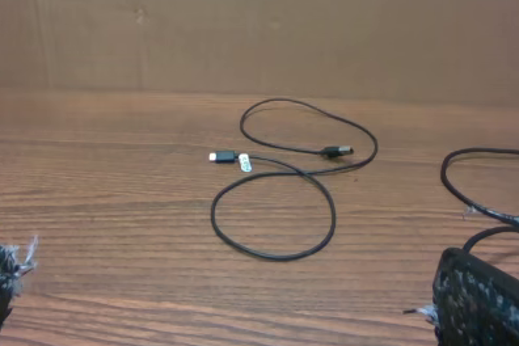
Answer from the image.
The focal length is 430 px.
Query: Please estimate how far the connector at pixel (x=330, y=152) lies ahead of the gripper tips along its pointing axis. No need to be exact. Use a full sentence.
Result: The fingertips would draw level with the connector at pixel (x=330, y=152) after a forward move of 34 cm.
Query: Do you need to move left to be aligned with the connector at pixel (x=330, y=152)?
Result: no
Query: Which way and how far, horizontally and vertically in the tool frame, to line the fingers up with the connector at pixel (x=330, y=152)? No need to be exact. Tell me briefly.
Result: Move 11 cm to the right and 17 cm down.
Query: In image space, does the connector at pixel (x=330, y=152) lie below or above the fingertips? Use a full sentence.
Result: In the photo, the connector at pixel (x=330, y=152) is above the fingertips.
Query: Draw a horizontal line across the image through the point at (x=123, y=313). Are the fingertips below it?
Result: No.
